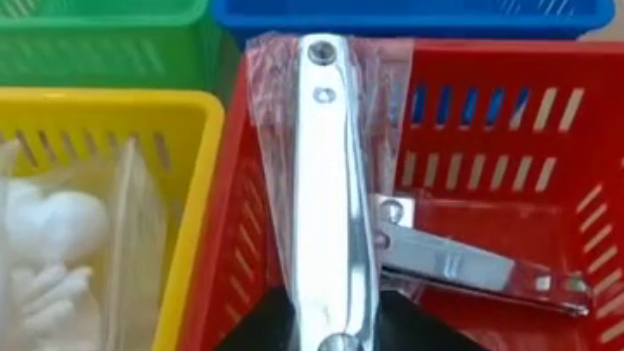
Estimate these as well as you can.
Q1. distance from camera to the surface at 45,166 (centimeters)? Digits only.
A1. 16.1

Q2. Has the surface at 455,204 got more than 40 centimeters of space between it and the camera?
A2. no

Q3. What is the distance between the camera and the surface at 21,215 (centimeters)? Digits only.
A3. 13.0

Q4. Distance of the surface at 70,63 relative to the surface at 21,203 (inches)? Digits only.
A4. 2.5

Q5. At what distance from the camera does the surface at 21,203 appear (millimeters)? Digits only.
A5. 132

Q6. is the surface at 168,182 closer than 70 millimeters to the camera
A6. no

